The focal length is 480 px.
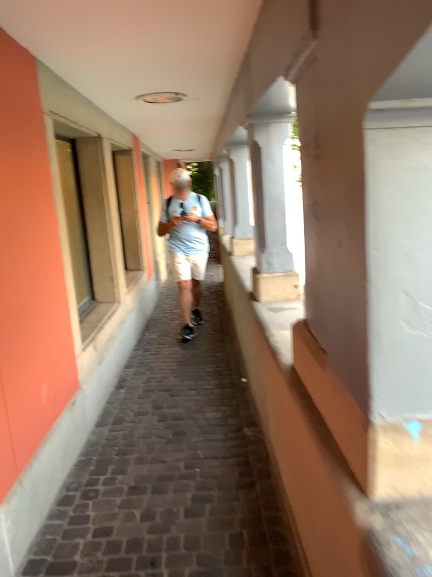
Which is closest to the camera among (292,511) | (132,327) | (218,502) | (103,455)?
(292,511)

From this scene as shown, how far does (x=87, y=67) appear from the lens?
264 cm

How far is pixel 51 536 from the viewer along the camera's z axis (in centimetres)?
205

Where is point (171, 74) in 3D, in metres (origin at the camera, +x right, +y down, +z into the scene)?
(-0.28, -1.28, 2.90)

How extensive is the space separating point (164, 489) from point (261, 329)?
0.97 meters

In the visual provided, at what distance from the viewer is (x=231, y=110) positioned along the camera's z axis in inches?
169

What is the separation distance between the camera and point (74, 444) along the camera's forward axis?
8.54 ft

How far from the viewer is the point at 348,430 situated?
4.08 feet

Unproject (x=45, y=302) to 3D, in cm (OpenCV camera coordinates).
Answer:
(-85, 7, 237)

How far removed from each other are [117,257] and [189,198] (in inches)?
37.2

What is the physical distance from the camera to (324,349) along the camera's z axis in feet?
5.03

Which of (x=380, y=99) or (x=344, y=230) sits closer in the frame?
(x=380, y=99)

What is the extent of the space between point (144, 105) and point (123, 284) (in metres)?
1.59

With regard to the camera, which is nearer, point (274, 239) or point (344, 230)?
point (344, 230)

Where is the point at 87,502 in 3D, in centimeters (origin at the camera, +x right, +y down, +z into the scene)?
(-61, 101, 225)

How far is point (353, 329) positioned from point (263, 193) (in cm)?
191

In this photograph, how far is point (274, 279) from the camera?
3062 mm

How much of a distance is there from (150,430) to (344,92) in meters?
2.34

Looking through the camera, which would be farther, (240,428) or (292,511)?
(240,428)

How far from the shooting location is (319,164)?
1380mm

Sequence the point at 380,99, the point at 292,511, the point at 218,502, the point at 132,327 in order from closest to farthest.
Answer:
1. the point at 380,99
2. the point at 292,511
3. the point at 218,502
4. the point at 132,327

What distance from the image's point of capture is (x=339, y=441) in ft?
4.33

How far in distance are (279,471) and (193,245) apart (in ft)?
9.22
